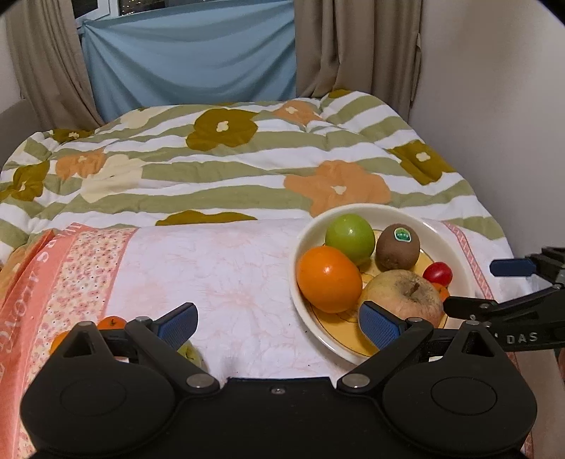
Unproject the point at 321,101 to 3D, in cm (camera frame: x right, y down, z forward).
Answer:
(19.6, -66.0, 106.9)

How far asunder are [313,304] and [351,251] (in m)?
0.066

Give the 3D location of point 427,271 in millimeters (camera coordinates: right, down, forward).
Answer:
(159, 27, 250)

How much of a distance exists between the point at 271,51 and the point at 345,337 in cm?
138.8

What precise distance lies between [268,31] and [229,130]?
732 millimetres

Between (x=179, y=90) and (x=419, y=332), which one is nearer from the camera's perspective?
(x=419, y=332)

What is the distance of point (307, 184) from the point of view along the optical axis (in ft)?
2.202

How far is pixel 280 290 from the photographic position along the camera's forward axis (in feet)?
0.870

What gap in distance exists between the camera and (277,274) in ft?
0.911

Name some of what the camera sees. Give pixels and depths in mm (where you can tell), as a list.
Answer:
- kiwi (397,247): 249 mm
- green apple (349,238): 248 mm
- green fruit (190,353)
- flowered quilt (212,169): 713 mm
- cherry tomato (438,272): 242 mm
- cream plate (442,246): 267 mm

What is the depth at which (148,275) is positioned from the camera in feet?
0.905

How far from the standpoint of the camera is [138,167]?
72.8cm

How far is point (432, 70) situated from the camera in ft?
2.879

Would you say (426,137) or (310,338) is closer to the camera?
(310,338)

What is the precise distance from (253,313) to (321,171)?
560 mm

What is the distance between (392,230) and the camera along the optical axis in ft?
0.867

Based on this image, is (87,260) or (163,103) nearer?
(87,260)

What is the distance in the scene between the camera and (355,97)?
3.054 ft
